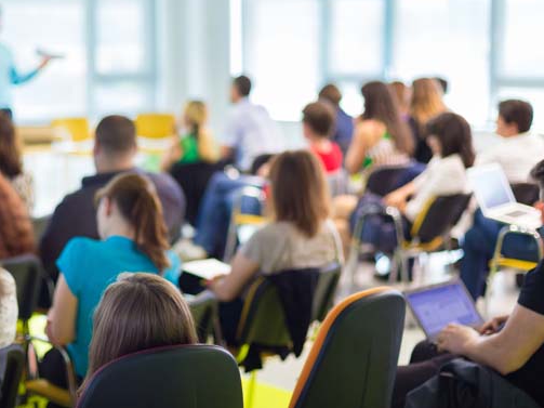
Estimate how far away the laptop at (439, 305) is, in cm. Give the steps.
Edges: (414, 317), (473, 300)
True size ≈ 21.5 cm
Size in pixels = √((473 − 414)² + (317 − 300)²) = 61 px
Focal length ≈ 1010 px
Distance from the camera = focal length × true size ÷ size in pixels = 1010 × 21.5 ÷ 61 = 356.0 cm
